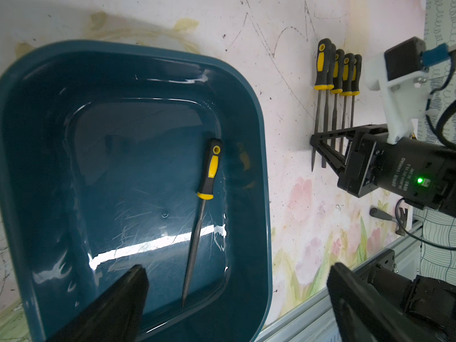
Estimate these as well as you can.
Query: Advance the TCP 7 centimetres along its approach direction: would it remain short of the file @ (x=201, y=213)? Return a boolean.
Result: True
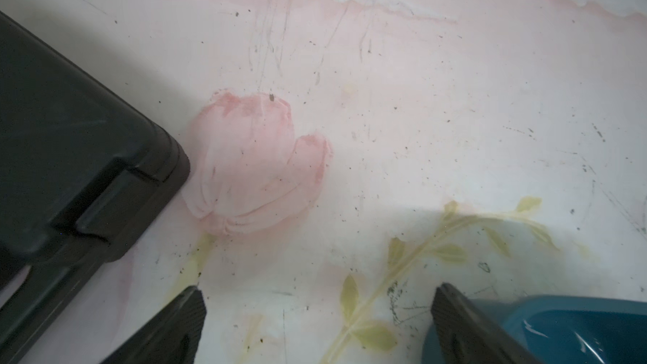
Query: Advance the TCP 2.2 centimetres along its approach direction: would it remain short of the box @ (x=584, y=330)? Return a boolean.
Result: True
